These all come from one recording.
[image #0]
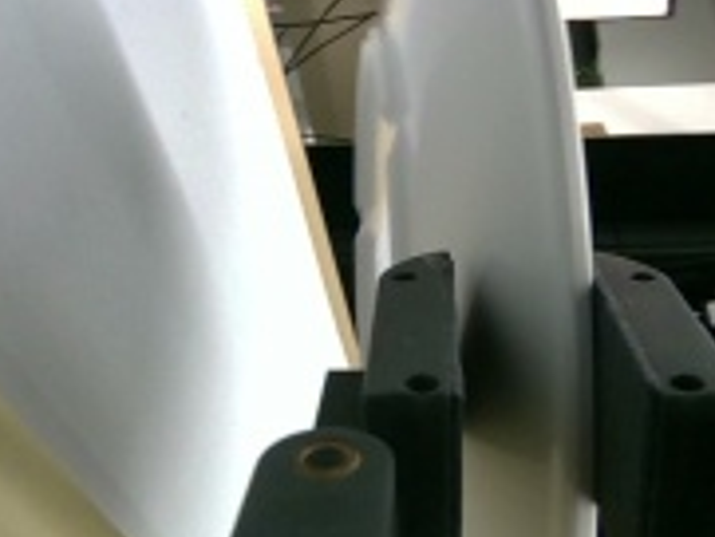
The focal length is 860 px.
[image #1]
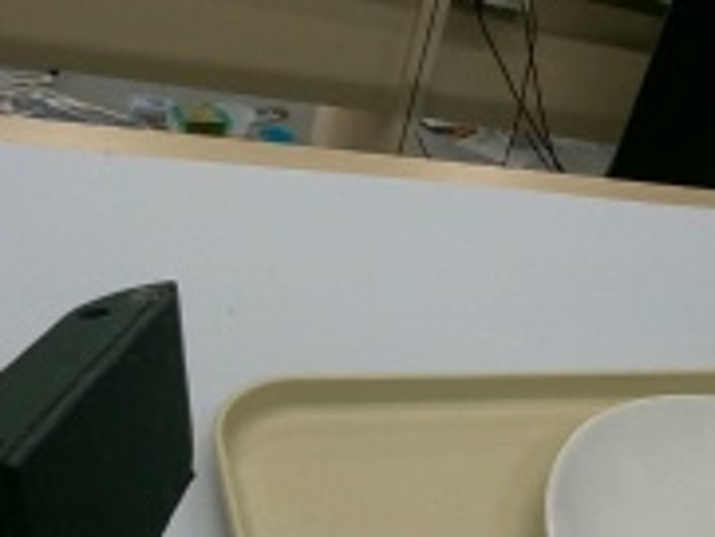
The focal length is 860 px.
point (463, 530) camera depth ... 27.6cm.
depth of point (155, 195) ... 45.0cm.
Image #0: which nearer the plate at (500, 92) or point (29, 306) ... The plate at (500, 92).
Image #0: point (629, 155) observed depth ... 134.1cm.
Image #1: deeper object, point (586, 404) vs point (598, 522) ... Point (586, 404).
